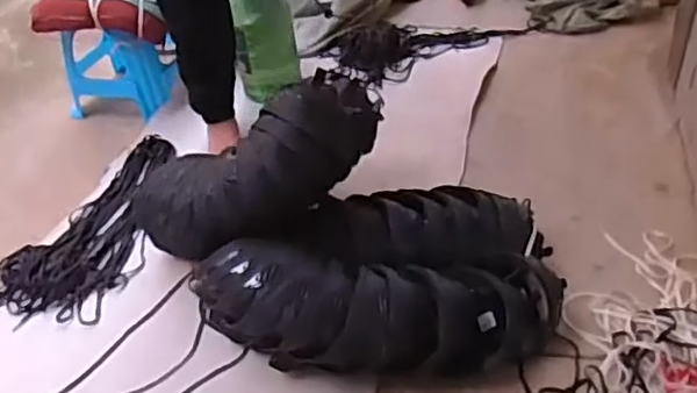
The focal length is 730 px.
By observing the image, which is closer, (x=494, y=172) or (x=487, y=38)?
(x=494, y=172)

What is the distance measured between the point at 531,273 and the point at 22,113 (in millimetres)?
1610

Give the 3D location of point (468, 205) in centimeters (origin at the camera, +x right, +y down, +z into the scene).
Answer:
(21.3, 1.5, 128.3)

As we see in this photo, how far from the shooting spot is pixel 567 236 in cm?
139.3

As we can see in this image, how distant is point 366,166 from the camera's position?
1.607 m

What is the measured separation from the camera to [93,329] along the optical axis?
1.313m

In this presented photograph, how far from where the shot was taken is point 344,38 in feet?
7.096

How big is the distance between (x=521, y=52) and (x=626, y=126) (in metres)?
0.412

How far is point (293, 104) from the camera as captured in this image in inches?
43.73

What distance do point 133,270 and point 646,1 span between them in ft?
5.547

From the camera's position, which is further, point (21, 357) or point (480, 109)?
point (480, 109)

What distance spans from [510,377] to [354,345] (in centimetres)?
27.7

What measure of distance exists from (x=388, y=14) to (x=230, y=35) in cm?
80.7

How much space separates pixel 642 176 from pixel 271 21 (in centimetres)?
99.9

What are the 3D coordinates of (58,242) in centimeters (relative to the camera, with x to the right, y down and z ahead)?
(-59.9, 9.5, 150.1)

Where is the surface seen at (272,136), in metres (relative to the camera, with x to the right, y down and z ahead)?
(-0.115, -0.091, 1.098)

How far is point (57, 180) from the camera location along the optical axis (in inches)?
70.59

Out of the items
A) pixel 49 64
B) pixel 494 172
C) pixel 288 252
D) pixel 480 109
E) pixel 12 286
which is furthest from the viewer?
pixel 49 64

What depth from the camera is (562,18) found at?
7.009ft

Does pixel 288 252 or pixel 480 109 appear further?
pixel 480 109

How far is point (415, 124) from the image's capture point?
174.3cm

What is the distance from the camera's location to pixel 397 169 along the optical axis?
5.208 ft

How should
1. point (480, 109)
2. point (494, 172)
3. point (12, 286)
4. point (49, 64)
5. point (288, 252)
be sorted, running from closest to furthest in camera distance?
point (288, 252) → point (12, 286) → point (494, 172) → point (480, 109) → point (49, 64)
